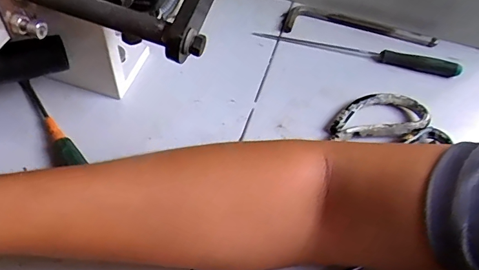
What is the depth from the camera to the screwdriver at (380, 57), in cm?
46.6
